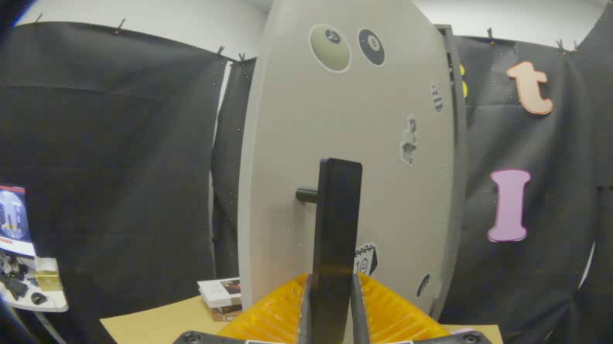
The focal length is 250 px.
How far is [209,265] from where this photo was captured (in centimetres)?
117.6

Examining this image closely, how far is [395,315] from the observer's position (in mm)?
86

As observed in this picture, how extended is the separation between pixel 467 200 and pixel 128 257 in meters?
1.48

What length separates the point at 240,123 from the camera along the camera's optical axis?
1.23 metres

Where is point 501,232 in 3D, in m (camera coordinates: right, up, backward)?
(0.766, -0.266, -0.761)

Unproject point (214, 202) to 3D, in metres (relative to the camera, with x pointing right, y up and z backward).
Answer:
(-0.481, -0.172, -1.245)

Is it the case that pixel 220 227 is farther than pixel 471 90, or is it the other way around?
pixel 220 227

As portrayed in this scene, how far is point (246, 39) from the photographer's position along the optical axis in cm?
167.4

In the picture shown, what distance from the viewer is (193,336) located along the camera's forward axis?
0.203 feet

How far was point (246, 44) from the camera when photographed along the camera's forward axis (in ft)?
5.46

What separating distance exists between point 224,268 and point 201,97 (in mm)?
1022

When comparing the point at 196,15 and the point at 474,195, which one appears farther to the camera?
the point at 196,15

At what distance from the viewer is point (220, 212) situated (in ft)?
3.97

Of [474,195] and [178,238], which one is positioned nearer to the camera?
[474,195]

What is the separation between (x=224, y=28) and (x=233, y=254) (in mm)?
1744

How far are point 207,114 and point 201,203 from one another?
52.9 cm

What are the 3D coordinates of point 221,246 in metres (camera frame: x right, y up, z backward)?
(-0.435, -0.421, -1.183)

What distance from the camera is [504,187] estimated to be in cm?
77.3

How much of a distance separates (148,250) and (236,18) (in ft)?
6.25

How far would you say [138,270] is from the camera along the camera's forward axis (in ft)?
2.94

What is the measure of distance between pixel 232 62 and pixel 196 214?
102.7 centimetres
